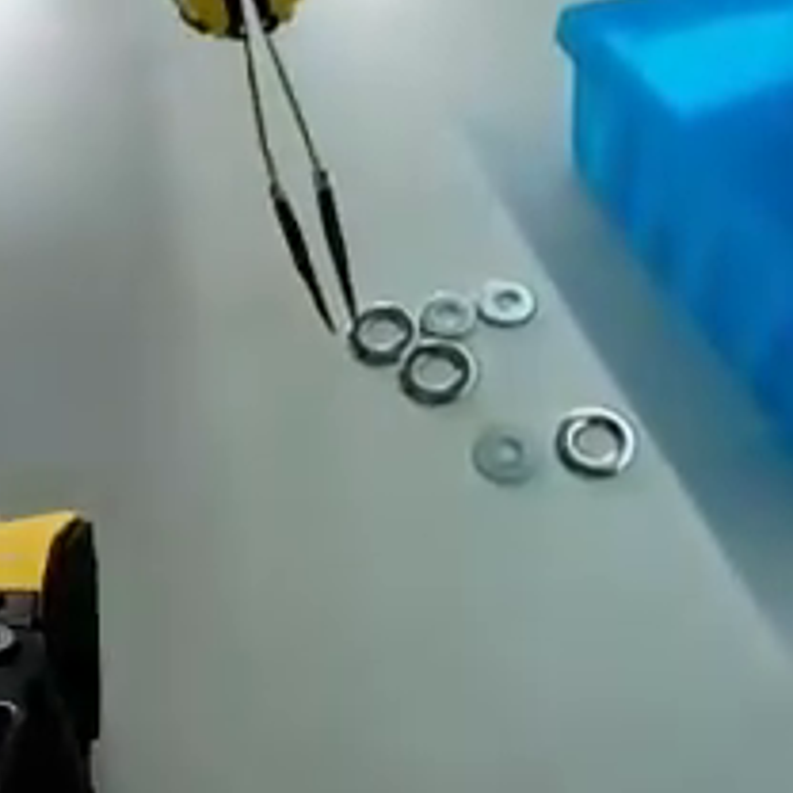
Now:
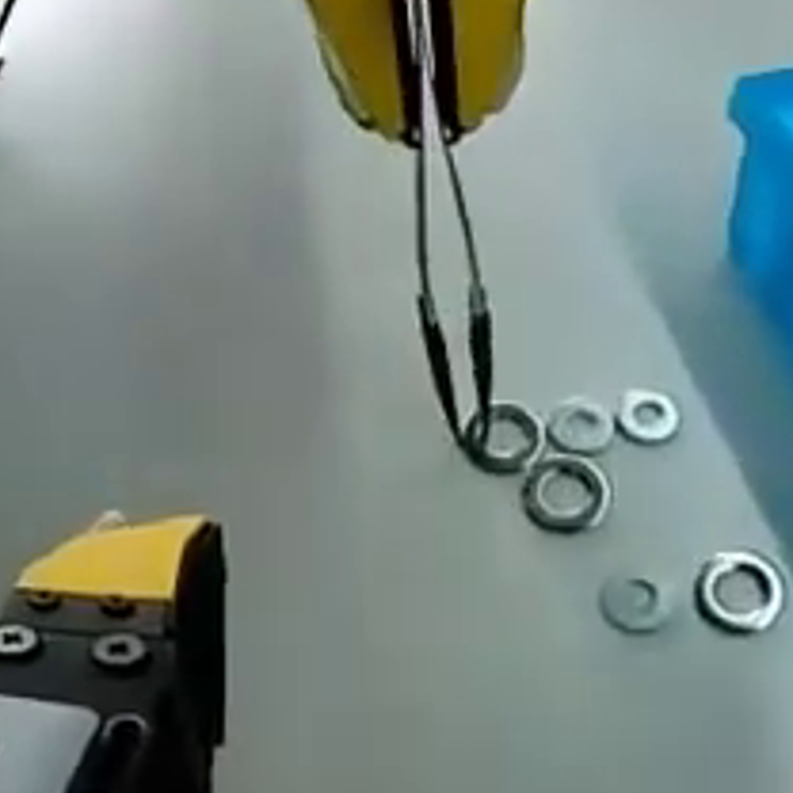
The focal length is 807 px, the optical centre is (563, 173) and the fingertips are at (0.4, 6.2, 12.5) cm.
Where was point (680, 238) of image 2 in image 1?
[528, 152]
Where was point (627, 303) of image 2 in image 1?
[482, 210]
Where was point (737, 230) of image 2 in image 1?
[579, 143]
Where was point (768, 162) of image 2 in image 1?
[597, 79]
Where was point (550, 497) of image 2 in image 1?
[424, 375]
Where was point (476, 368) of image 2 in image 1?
[330, 244]
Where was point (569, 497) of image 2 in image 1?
[440, 374]
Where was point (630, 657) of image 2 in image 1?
[500, 503]
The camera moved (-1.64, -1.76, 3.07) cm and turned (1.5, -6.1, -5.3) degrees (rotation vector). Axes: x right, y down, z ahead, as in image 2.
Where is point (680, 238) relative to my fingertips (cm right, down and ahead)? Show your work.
In image 1: (528, 152)
Lens distortion: small
Corrected for the turn = (528, 152) rotated by (-1.5, 6.1, 5.3) degrees = (615, 174)
Shift in x = 615 - 680 = -65 px
Pixels from centre = 615 - 563 = 52 px
Depth = (focal length * move right - pixels from centre * move ahead) / shift = (807 * (-1.64) - 52 * 3.07) / (-65) = (-1323.48 - 159.64) / (-65) = -1483.12 / (-65) = 22.8 cm
Right of the camera = (x - centre x) * depth / focal length = (680 - 563) * 22.8 / 807 = 3.3 cm
Down from the camera = (y - centre y) * depth / focal length = (238 - 173) * 22.8 / 807 = 1.8 cm
Offset = (right, down, depth) - fingertips = (3.3, 1.8, 22.8) - (0.4, 6.2, 12.5) = (2.9, -4.4, 10.3) cm
Between the fingers? no
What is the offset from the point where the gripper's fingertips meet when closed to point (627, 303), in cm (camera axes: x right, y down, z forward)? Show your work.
In image 1: (482, 210)
Lens distortion: small
Corrected for the turn = (482, 210) rotated by (-1.5, 6.1, 5.3) degrees = (564, 227)
Shift in y = 227 - 303 = -76 px
Pixels from centre = 227 - 173 = 54 px
Depth = (focal length * move down - pixels from centre * move ahead) / shift = (807 * (-1.76) - 54 * 3.07) / (-76) = (-1420.32 - 165.78) / (-76) = -1586.1 / (-76) = 20.9 cm
Right of the camera = (x - centre x) * depth / focal length = (627 - 563) * 20.9 / 807 = 1.7 cm
Down from the camera = (y - centre y) * depth / focal length = (303 - 173) * 20.9 / 807 = 3.4 cm
Offset = (right, down, depth) - fingertips = (1.7, 3.4, 20.9) - (0.4, 6.2, 12.5) = (1.3, -2.8, 8.4) cm
Between the fingers? no
